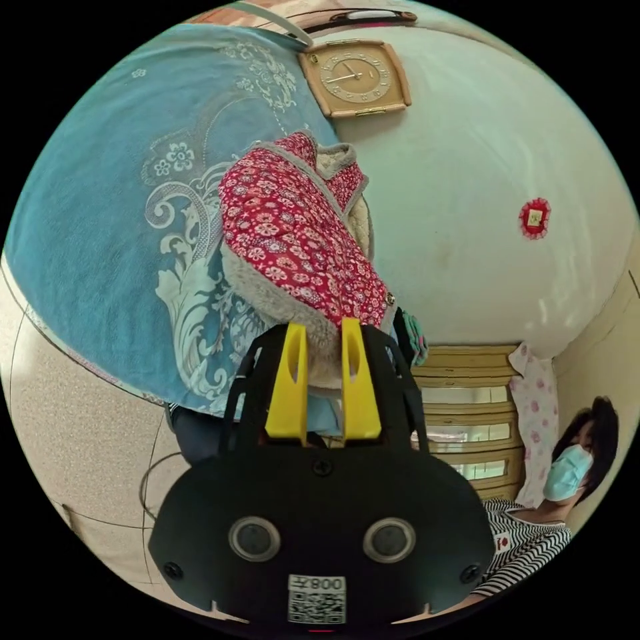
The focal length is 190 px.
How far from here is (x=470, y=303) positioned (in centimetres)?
136.1

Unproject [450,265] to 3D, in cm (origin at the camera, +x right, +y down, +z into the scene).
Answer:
(94.9, -44.2, 113.4)

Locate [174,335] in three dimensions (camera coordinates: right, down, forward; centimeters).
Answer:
(-15.7, 1.0, 16.4)

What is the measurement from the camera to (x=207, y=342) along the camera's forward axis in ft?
0.665

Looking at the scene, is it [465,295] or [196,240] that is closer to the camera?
[196,240]

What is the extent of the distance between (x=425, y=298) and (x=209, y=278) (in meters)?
1.651

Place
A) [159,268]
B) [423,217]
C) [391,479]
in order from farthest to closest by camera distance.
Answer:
[423,217] > [159,268] > [391,479]

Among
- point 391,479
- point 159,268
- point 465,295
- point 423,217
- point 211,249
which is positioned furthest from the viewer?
point 465,295

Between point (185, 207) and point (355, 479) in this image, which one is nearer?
point (355, 479)

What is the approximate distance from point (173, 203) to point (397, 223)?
1.181m

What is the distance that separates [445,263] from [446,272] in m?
0.085

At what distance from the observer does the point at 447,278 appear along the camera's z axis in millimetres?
1235

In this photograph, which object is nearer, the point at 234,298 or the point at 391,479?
the point at 391,479

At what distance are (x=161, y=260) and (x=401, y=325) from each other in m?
1.402

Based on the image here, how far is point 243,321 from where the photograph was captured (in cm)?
25.1

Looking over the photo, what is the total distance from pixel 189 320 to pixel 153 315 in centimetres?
4.3

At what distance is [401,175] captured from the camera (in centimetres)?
75.4

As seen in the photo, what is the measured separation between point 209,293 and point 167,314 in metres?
0.060

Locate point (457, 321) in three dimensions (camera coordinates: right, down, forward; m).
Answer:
(1.395, -0.039, 1.605)

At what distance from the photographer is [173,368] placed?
6.47 inches

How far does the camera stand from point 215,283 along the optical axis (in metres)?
0.210

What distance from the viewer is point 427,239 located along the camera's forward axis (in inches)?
40.68

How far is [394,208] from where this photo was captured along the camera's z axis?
3.039 ft
